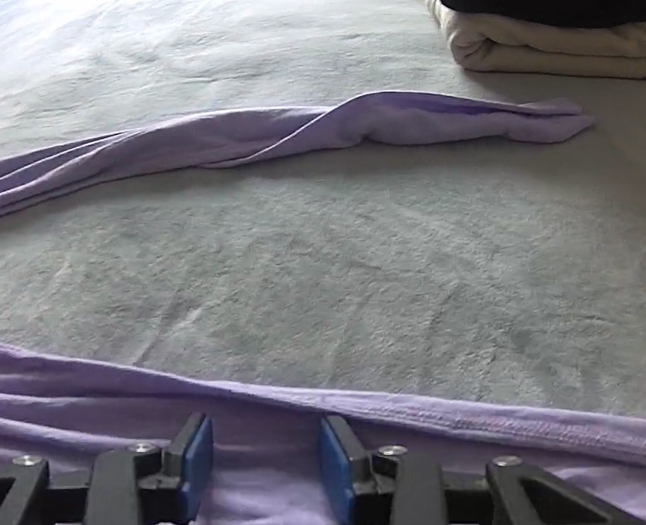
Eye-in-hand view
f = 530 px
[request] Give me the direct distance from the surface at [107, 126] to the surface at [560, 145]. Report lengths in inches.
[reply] 12.4 inches
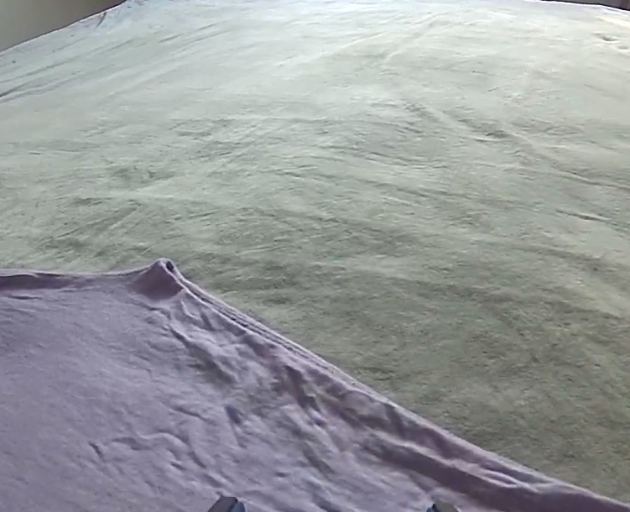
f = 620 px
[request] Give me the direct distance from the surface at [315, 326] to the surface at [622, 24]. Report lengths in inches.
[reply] 45.2 inches
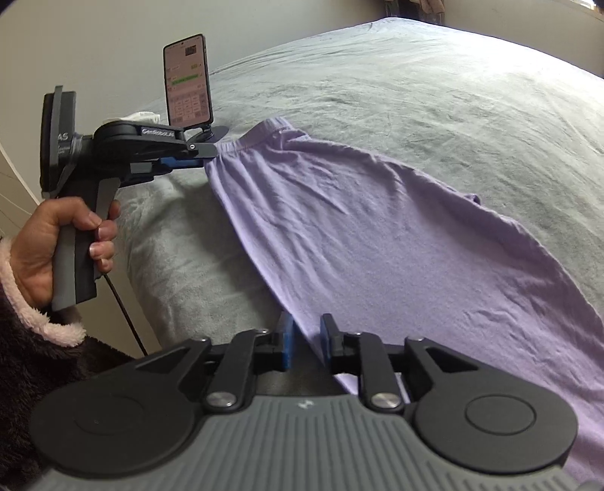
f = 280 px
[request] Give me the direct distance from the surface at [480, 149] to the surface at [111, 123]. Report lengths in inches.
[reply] 15.1 inches
